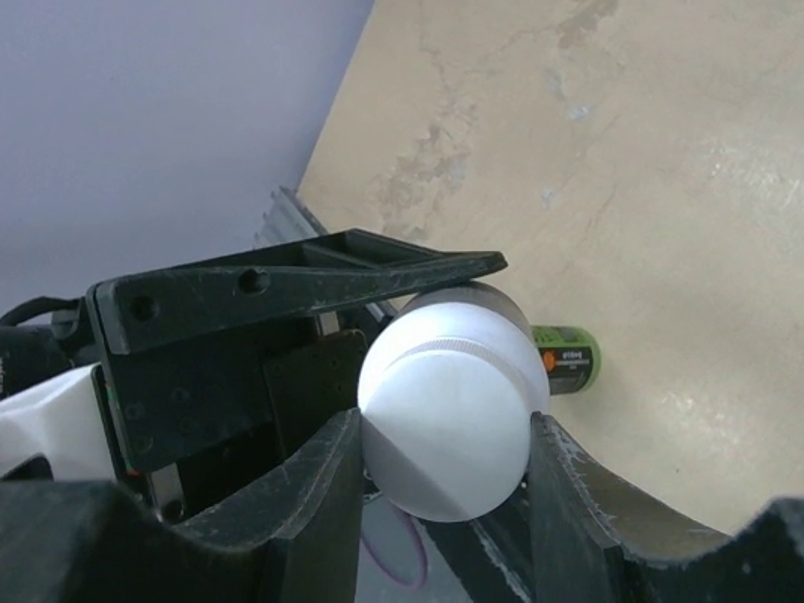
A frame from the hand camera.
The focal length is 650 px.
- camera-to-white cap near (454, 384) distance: 142mm
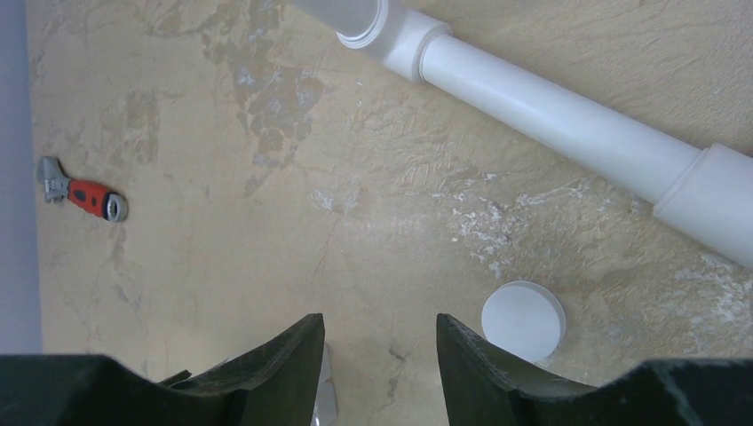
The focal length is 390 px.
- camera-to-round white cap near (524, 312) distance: 190mm
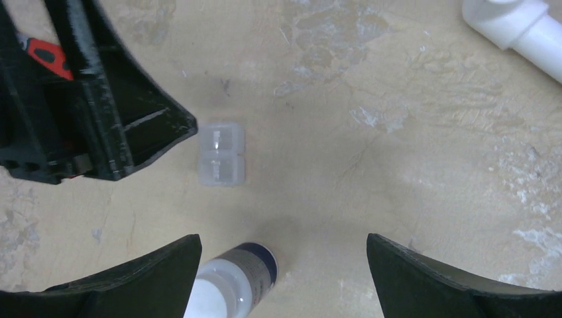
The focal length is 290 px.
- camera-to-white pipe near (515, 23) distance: 191mm
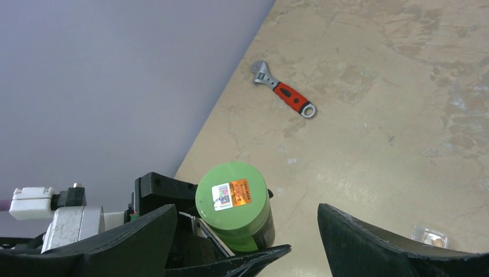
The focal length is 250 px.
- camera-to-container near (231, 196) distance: 166mm
